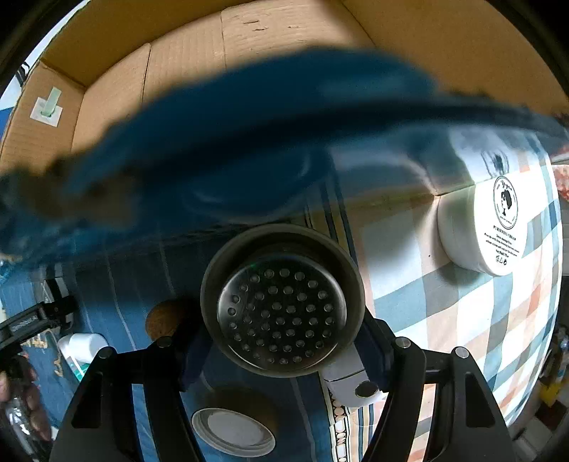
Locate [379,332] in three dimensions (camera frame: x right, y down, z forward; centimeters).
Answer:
(4.1, 3.9, 8.2)

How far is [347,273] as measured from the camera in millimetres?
89

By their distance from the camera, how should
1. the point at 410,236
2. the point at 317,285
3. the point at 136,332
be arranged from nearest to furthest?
1. the point at 317,285
2. the point at 410,236
3. the point at 136,332

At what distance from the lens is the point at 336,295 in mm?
80

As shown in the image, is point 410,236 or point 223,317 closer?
point 223,317

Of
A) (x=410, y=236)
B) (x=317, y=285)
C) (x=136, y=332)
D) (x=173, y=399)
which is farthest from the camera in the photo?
(x=136, y=332)

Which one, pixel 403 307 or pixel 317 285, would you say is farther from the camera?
pixel 403 307

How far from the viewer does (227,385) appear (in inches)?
6.35

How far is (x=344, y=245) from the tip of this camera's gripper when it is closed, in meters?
0.057

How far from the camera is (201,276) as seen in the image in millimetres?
163

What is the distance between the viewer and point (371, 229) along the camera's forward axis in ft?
0.488

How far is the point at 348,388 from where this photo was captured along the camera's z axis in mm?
105

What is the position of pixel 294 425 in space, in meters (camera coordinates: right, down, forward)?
(0.011, 0.176, 0.155)

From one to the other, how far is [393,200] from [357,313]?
0.328 feet

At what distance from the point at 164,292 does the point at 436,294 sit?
23.0 centimetres

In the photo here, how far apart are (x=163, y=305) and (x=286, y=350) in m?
0.121

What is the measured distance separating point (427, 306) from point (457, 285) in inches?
1.37

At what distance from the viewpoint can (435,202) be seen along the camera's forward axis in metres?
0.144

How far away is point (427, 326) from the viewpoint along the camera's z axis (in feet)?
0.469

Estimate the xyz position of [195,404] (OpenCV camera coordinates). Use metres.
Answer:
(-0.089, 0.166, 0.165)

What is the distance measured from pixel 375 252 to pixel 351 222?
2.8 cm

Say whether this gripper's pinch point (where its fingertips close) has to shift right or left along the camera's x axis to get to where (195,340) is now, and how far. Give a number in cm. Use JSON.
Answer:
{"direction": "left", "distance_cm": 3.9}

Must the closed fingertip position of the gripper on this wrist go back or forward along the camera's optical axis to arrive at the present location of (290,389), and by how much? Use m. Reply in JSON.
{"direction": "forward", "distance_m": 0.027}

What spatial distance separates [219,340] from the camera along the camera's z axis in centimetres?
8.7

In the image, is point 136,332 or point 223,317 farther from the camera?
point 136,332

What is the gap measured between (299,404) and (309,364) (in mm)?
118

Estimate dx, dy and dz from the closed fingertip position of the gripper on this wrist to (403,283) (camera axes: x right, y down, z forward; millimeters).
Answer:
(90, -5, 16)
